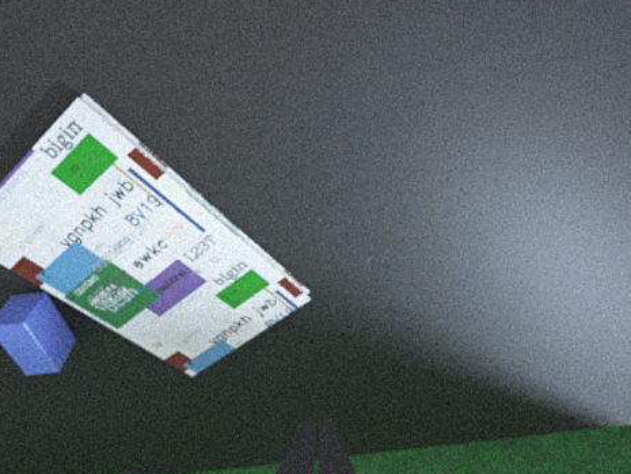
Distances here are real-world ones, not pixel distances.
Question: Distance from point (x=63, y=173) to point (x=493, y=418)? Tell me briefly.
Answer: That's roughly 0.531 metres.

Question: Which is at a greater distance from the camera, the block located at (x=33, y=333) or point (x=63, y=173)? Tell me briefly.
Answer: The block located at (x=33, y=333) lies farther out.

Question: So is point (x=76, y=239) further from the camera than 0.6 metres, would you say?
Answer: Nope.

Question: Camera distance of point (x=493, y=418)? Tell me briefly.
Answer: Its depth is about 0.504 metres.

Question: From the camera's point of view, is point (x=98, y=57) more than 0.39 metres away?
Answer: Nope.

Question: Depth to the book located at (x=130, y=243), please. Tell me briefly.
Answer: Its depth is about 0.311 metres.

